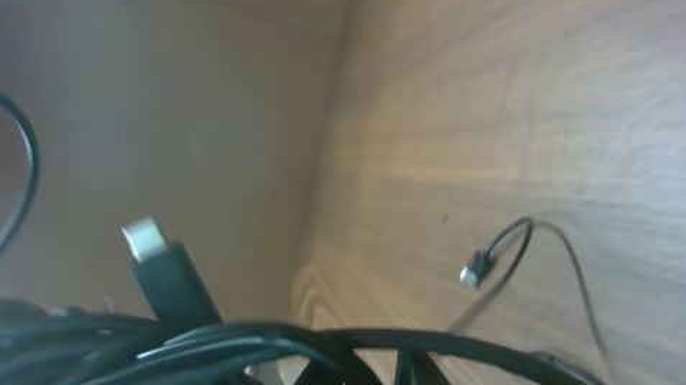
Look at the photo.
In gripper-forward terms, how far away is the small plug near 481,265 from the tips (mm)? Leave out the unit.
233
Can you see if the small plug near 481,265 is left of the fingertips? (Y/N)
N.
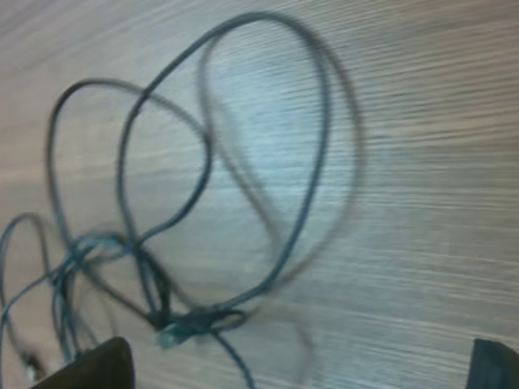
In gripper-forward terms, how far away is the knot from the tips (mm)? Leave out the unit.
163
Can you see if the knot is left of the fingertips? (Y/N)
Y.
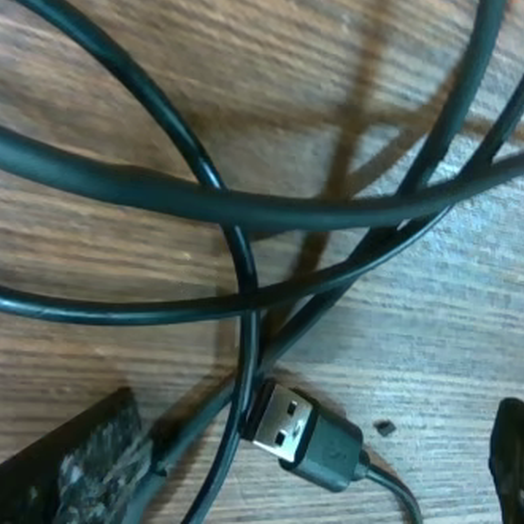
In gripper-forward terms, how far away is the small USB plug near 300,431 from the tips (mm)? Leave out the unit.
9
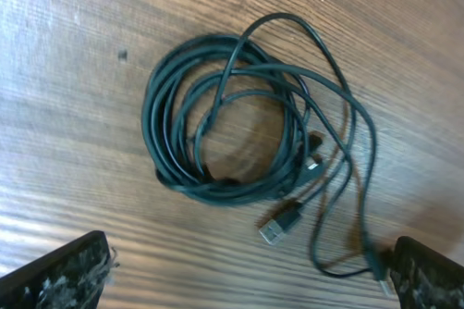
In gripper-forward terms, how far away is the small plug near 286,217 from the tips (mm)? Leave out the unit.
93
